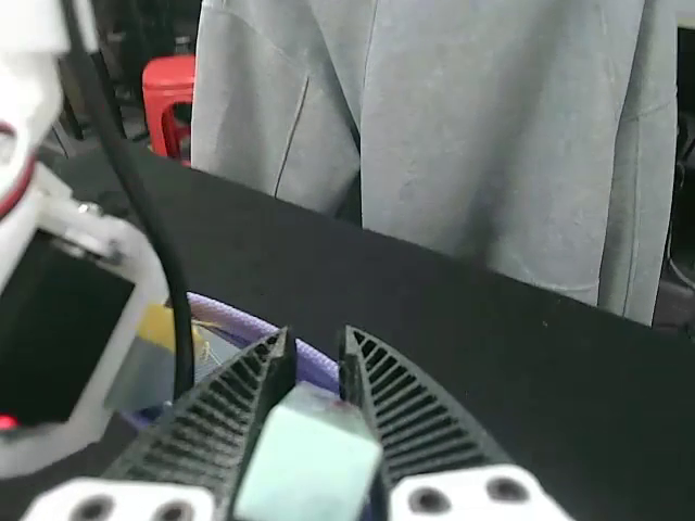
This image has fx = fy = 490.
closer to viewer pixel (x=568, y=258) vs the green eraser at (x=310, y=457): The green eraser at (x=310, y=457)
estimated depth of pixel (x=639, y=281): 23.4 inches
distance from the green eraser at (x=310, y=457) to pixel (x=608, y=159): 21.4 inches
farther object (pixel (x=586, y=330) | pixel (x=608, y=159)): Pixel (x=608, y=159)
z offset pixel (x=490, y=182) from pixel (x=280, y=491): 19.7 inches
